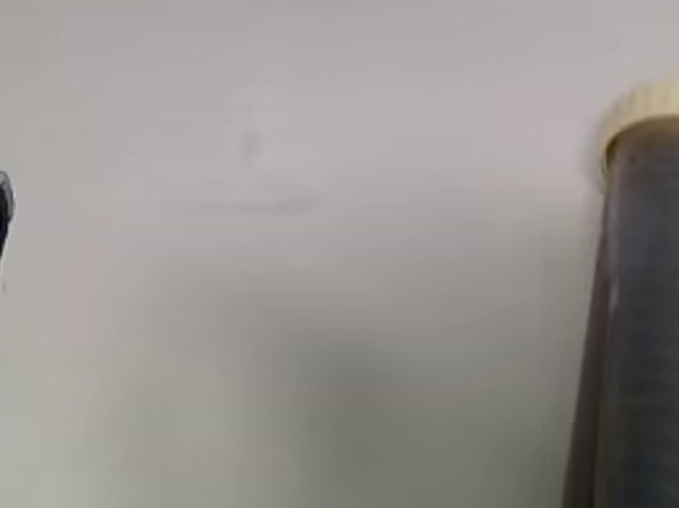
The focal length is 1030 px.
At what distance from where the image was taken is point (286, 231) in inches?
8.40

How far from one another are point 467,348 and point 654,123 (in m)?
0.057

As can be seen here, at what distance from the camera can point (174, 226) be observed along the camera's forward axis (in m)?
0.213

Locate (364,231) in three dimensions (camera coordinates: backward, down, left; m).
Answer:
(-0.214, -0.005, -0.005)

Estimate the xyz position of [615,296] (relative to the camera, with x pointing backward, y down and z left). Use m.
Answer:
(-0.180, 0.007, -0.047)

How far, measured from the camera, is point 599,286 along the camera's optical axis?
18.7 centimetres

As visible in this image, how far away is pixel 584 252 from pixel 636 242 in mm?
29

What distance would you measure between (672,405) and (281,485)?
0.065 meters

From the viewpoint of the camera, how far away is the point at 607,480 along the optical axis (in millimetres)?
158

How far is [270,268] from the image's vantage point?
207 millimetres

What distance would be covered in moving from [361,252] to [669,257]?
0.198 feet

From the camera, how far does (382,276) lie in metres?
0.207

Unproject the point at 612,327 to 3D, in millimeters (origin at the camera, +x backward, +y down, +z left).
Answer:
(-177, 12, -45)

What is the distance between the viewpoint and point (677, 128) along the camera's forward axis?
199mm

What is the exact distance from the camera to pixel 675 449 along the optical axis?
15.8 cm

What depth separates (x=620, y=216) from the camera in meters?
0.192
